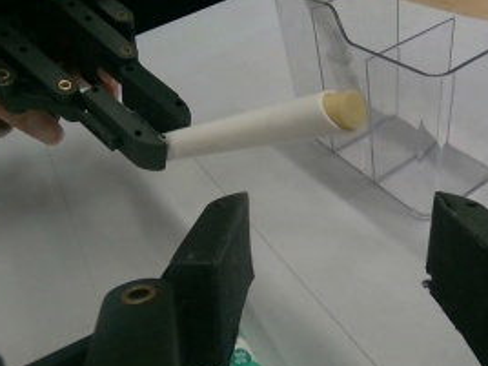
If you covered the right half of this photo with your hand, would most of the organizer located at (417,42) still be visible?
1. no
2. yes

1. no

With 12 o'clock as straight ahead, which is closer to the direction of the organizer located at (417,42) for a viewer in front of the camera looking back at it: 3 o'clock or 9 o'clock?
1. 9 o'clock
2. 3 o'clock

1. 9 o'clock

